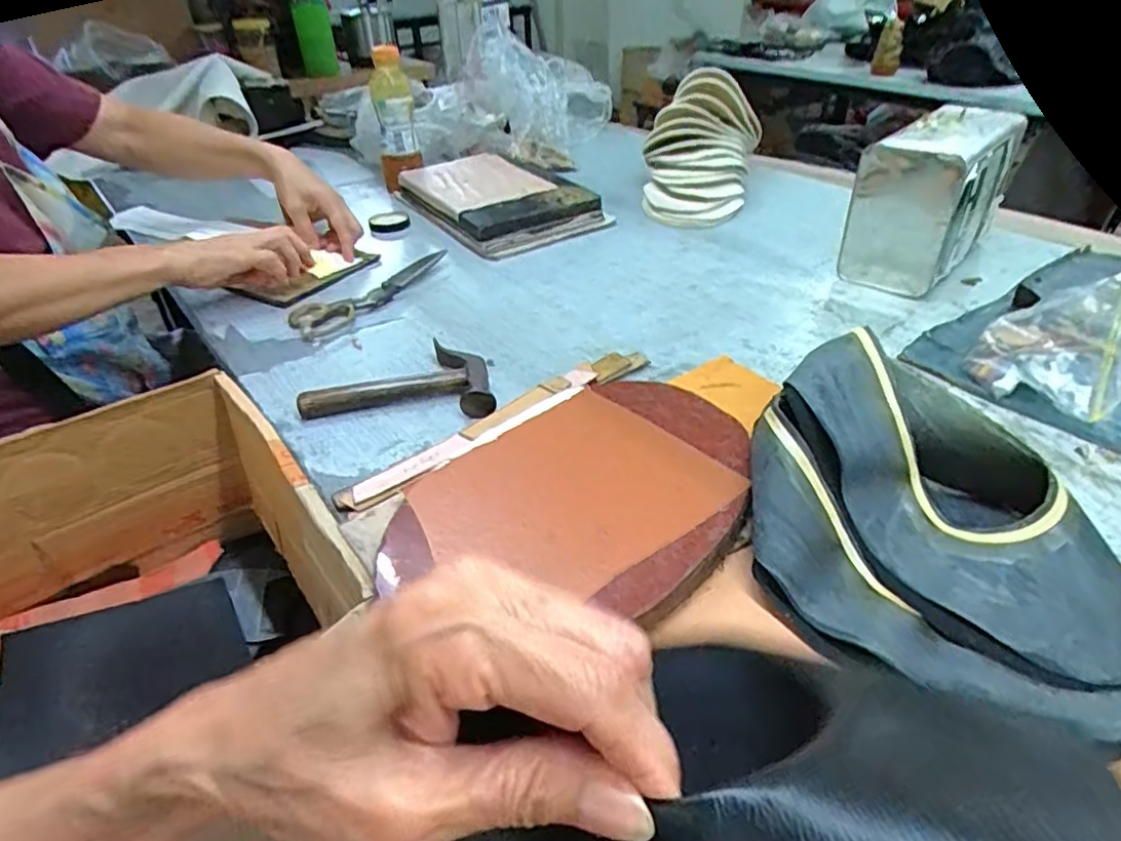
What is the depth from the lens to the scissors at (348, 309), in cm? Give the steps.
Edge pixels: (288, 317), (446, 254)
Actual span parallel to the image plane ≈ 19.8 cm
Span in the image = √((446 − 288)² + (317 − 254)²) = 170 px
Focal length ≈ 640 px
Depth = focal length × actual span / span in the image = 640 × 19.8 / 170 = 74.5 cm
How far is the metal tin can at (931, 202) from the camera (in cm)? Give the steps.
Edge pixels: (959, 105), (893, 294)
Actual span parallel to the image plane ≈ 23.4 cm
Span in the image = √((959 − 893)² + (294 − 105)²) = 200 px
Depth = focal length × actual span / span in the image = 640 × 23.4 / 200 = 74.9 cm
